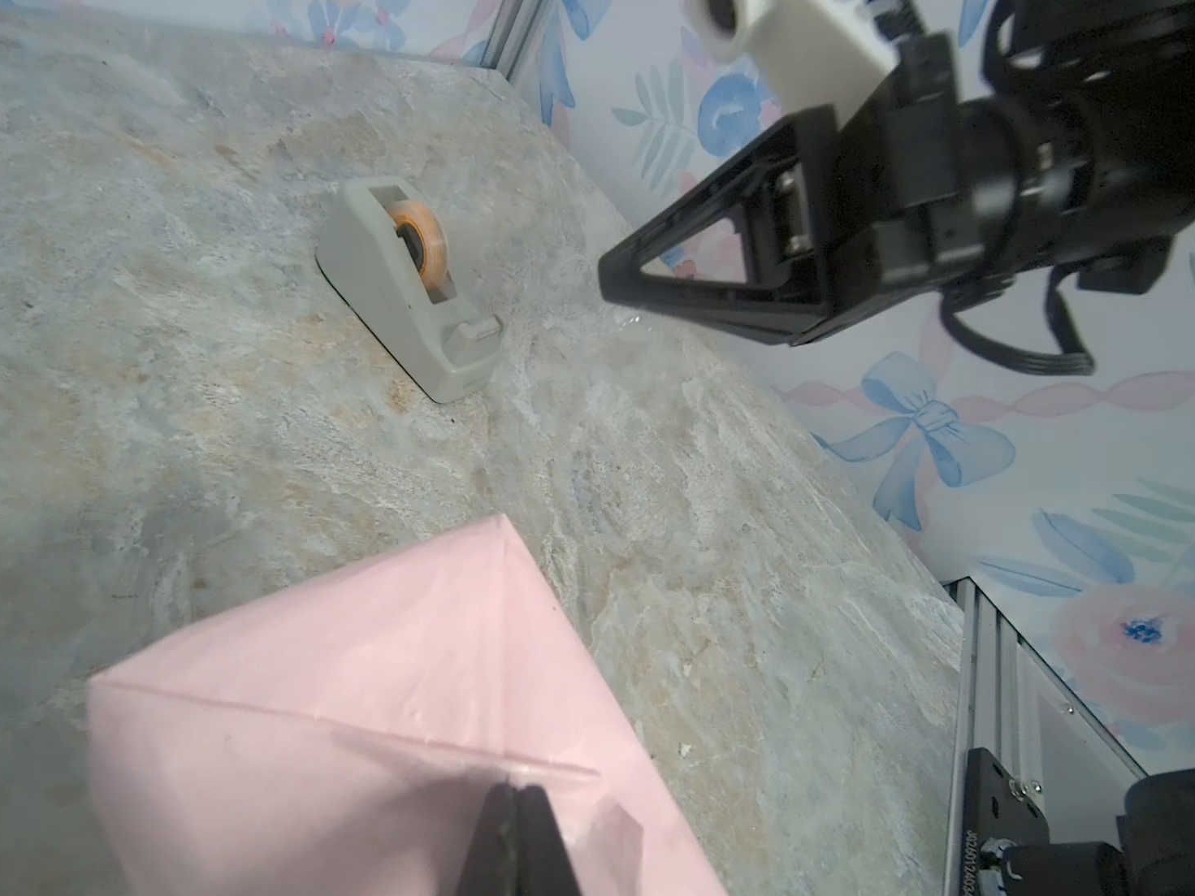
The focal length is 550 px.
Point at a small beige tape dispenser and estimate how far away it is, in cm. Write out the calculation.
Pixel: (380, 245)
Opposite edges: (362, 321), (448, 259)
Apparent size = √((448 − 362)² + (321 − 259)²) = 106 px
Real size ≈ 6.0 cm
Depth = focal length × real size ÷ apparent size = 550 × 6.0 ÷ 106 = 31.1 cm
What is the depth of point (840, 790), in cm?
33.7
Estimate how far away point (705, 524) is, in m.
0.40
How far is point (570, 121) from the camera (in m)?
0.63
